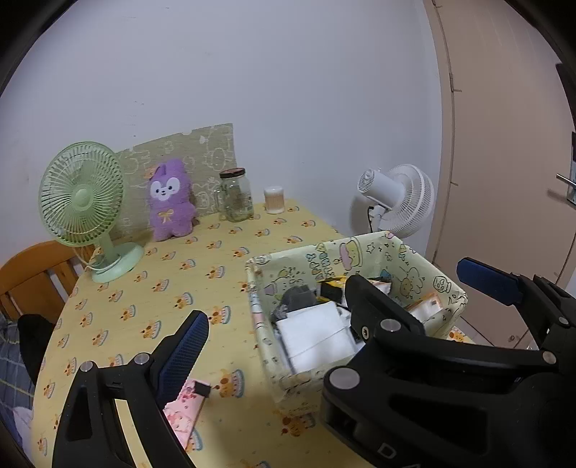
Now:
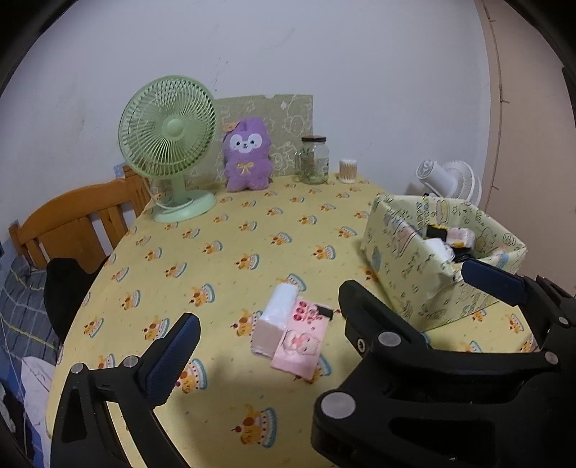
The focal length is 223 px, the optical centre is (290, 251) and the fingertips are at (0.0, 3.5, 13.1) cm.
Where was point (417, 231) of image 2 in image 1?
[310, 291]
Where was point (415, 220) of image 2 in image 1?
[309, 275]
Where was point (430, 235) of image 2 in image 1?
[324, 295]
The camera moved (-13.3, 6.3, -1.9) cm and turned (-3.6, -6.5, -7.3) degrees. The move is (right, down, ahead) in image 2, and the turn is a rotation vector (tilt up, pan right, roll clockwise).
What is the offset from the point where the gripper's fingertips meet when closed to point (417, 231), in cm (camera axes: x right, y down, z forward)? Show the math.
Same point in image 1: (310, 291)
Lens distortion: too large to triangulate
Depth ≈ 30.1 cm
Right of the camera ≈ 19.5 cm
Down from the camera ≈ -3.1 cm
From the fingertips = (right, down, depth) - fingertips = (19.5, -3.1, 30.1) - (0.0, 3.5, 13.1) = (19.5, -6.6, 17.0) cm
Between the fingers? no
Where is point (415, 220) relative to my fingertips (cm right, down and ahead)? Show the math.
Same point in image 1: (309, 275)
Lens distortion: too large to triangulate
Depth ≈ 29.2 cm
Right of the camera ≈ 18.6 cm
Down from the camera ≈ -4.6 cm
From the fingertips = (right, down, depth) - fingertips = (18.6, -4.6, 29.2) - (0.0, 3.5, 13.1) = (18.6, -8.1, 16.1) cm
Between the fingers? no
